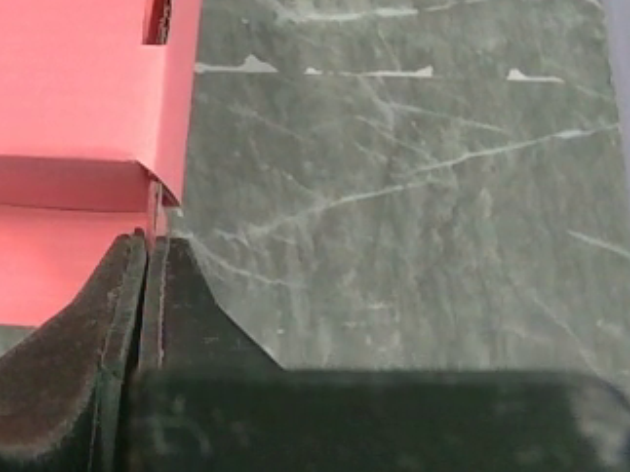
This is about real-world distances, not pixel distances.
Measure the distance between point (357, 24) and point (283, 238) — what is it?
0.14 m

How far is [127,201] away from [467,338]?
0.41 metres

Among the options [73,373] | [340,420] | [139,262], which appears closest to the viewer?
[340,420]

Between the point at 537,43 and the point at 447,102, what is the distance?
9.2cm

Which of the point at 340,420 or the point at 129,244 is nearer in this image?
the point at 340,420

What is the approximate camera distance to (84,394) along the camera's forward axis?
0.255 ft

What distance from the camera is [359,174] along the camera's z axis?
51.0 centimetres

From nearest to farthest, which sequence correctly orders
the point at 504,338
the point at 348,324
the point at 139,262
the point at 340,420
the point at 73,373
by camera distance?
the point at 340,420 → the point at 73,373 → the point at 139,262 → the point at 348,324 → the point at 504,338

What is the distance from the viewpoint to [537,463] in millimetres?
35

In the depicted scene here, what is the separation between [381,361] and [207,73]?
0.20 meters

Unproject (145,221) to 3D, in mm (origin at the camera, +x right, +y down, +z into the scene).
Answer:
(-32, -3, 158)

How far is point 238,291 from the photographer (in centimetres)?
46.6

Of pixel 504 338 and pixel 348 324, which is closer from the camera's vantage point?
pixel 348 324

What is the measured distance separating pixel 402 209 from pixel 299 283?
0.280 feet

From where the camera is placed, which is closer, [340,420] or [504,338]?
[340,420]

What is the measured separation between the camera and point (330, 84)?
0.50 m

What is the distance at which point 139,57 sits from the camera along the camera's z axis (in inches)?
5.47

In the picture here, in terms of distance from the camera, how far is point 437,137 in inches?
21.37

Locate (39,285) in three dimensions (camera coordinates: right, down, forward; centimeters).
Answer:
(-5.2, 0.9, 15.5)

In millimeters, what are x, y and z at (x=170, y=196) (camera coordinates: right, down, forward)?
(-27, -7, 154)

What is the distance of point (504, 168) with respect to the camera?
569 millimetres

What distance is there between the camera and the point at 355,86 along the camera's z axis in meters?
0.51

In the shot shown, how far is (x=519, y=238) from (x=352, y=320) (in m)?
0.14
